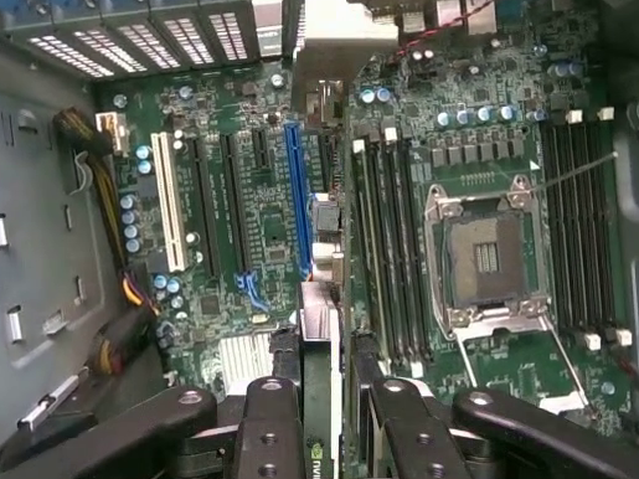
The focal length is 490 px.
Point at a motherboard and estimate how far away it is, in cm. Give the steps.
Pixel: (460, 174)
Endpoints: (126, 251), (615, 211)
Apparent size = sqrt((615 - 126)**2 + (251 - 211)**2) = 491 px
Physical size ~ 31.8 cm
Depth = focal length * physical size / apparent size = 490 * 31.8 / 491 = 31.7 cm
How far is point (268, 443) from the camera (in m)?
0.084
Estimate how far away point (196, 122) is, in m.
0.310
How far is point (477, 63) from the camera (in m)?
0.312
